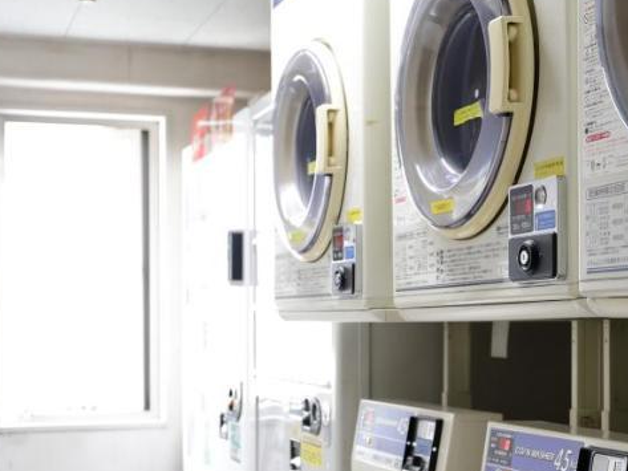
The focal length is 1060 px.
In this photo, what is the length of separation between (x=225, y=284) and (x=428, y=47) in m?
2.11

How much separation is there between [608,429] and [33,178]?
380 cm

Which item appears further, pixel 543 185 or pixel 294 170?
pixel 294 170

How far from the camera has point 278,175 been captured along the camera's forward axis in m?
2.95

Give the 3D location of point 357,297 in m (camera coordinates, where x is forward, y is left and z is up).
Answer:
(2.41, -0.10, -0.14)

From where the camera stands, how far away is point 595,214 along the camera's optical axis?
1556mm

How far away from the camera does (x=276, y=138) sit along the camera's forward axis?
2.93m

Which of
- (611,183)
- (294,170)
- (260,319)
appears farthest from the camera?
(260,319)

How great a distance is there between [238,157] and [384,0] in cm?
161

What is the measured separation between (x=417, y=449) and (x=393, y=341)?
1.55 ft

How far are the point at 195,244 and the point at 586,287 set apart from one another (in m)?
3.23

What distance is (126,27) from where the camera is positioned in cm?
487

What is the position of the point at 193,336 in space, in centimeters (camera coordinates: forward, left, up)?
(476, 54, -46)

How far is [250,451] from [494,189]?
1962 mm

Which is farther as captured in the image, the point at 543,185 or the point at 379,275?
the point at 379,275

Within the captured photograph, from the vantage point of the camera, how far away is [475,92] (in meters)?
2.10

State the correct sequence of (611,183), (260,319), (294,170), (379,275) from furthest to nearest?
(260,319), (294,170), (379,275), (611,183)

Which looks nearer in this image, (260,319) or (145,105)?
(260,319)

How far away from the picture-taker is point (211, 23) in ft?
15.8

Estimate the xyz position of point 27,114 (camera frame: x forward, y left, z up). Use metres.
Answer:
(5.17, 1.38, 0.57)

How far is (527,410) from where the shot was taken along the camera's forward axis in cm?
276

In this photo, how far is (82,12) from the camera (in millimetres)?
4621

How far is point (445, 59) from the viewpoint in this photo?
2193 mm
